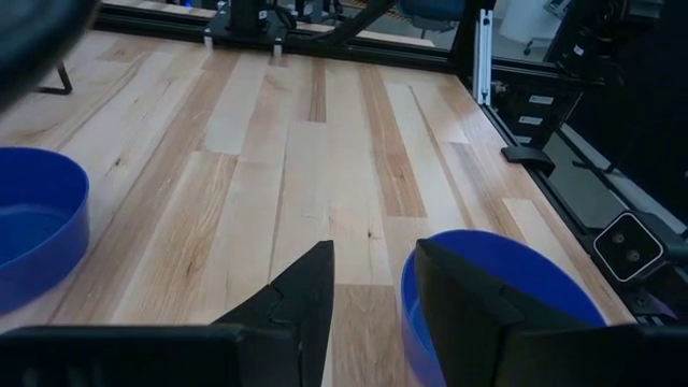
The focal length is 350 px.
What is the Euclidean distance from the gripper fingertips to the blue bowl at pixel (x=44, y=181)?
About 27.2 cm from the blue bowl at pixel (x=44, y=181).
